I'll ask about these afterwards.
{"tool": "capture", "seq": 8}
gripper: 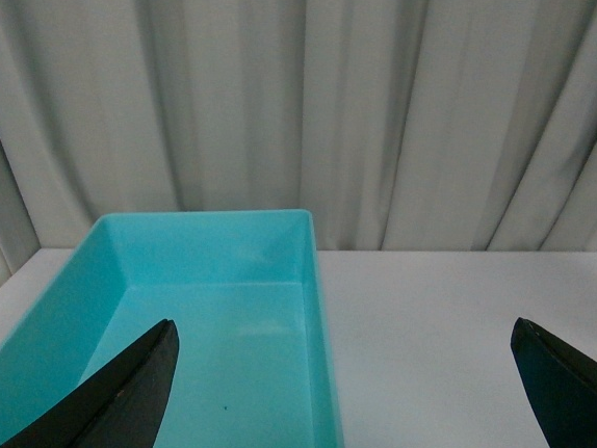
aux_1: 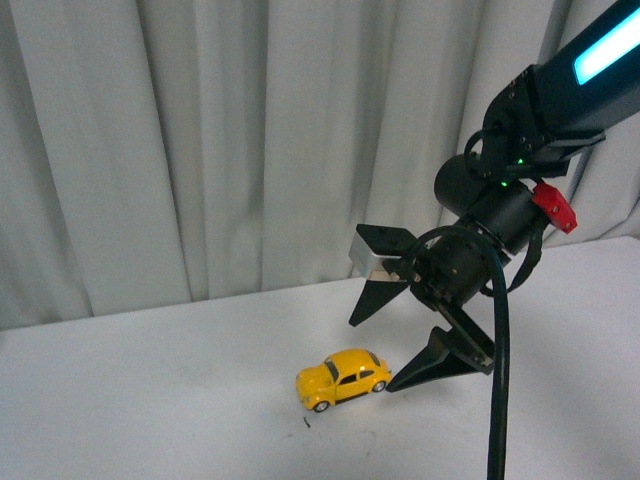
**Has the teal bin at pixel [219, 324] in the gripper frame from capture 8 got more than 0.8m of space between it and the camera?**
No.

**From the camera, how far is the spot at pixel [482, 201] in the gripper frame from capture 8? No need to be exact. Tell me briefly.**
0.53m, roughly.

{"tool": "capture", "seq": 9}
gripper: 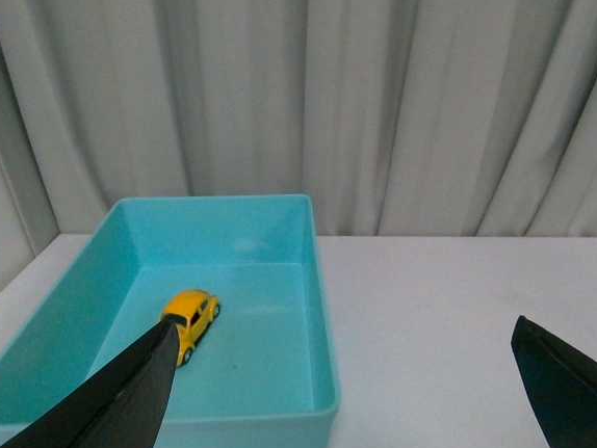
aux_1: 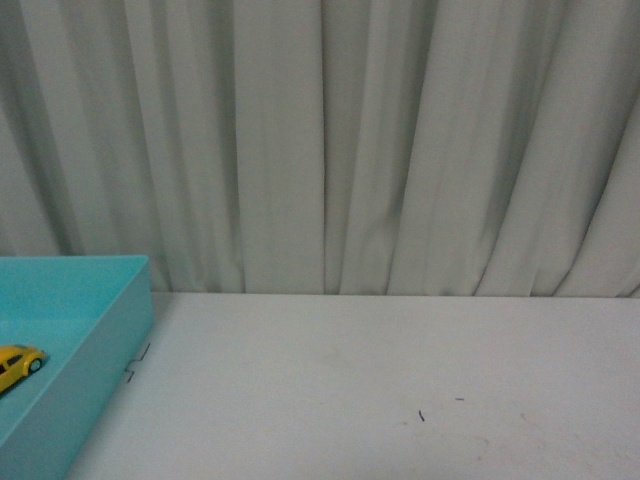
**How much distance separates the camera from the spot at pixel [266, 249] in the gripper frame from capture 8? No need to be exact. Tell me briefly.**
0.50m from the camera.

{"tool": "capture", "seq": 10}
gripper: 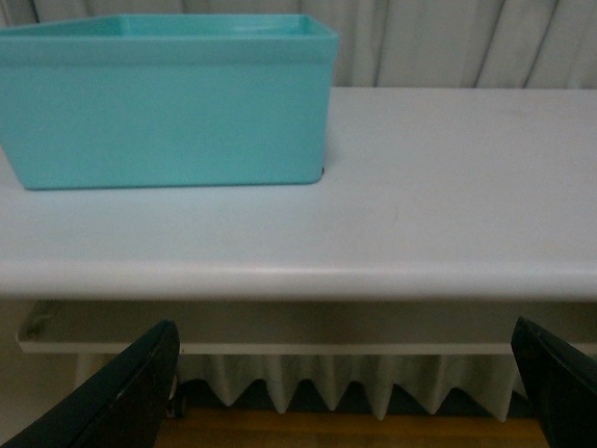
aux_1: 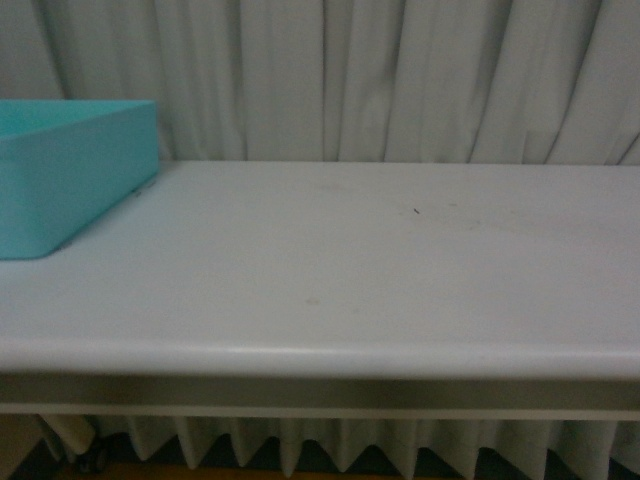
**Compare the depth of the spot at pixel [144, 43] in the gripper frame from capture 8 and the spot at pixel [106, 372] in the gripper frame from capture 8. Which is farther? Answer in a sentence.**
The spot at pixel [144, 43] in the gripper frame from capture 8 is the more distant one.

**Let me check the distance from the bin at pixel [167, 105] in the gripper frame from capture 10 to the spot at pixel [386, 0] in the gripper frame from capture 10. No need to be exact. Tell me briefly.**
Around 0.40m, point to point.

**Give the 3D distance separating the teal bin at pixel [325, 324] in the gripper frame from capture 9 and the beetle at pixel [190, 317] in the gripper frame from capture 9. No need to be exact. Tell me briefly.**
About 0.16m apart.

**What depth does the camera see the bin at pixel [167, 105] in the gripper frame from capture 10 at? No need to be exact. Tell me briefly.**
Roughly 0.30m from the viewpoint.

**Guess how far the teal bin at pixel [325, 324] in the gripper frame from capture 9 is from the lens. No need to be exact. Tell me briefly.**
About 0.30m from the camera.

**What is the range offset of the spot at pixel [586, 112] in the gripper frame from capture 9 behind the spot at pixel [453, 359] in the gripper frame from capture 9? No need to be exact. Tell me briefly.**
0.07m farther.

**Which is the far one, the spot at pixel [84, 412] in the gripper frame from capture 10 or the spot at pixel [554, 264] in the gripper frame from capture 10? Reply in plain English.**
The spot at pixel [554, 264] in the gripper frame from capture 10.

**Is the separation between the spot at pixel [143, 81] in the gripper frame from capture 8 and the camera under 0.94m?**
Yes.

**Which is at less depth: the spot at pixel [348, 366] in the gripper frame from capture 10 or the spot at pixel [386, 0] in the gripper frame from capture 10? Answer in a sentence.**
The spot at pixel [386, 0] in the gripper frame from capture 10 sits closer.

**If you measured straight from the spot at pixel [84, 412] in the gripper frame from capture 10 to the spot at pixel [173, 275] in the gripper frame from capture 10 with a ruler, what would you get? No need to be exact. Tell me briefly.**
Around 0.19m, point to point.

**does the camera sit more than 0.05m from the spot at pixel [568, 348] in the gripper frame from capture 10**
Yes.

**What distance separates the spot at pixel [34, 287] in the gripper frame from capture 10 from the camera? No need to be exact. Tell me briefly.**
Roughly 0.25m from the viewpoint.

